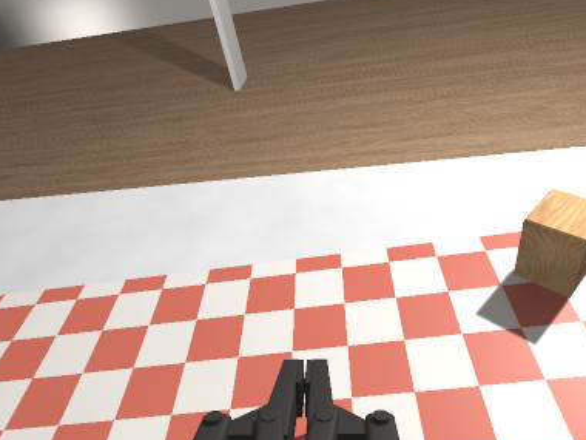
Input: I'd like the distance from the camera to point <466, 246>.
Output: 310 millimetres.
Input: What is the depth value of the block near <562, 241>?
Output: 240 millimetres.
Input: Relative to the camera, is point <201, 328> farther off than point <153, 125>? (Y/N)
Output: N.
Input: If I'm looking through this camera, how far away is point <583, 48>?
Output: 2231 millimetres.
